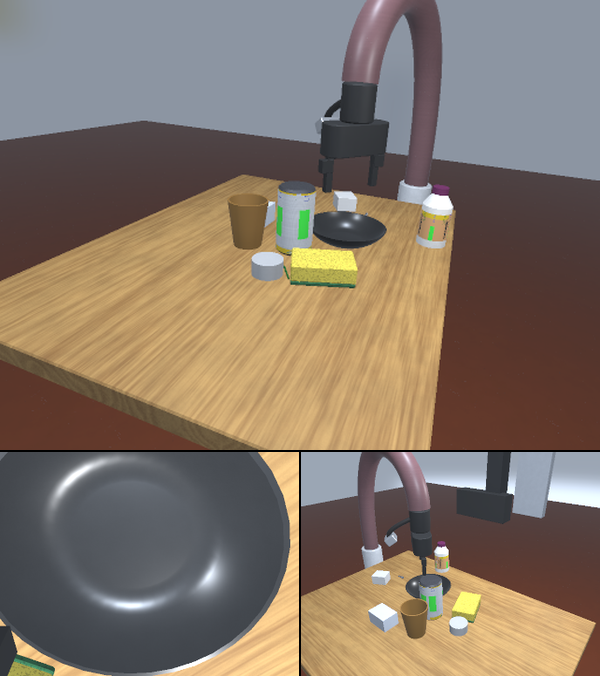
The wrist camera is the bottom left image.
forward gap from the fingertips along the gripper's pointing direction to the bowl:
0.10m
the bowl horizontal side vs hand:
left
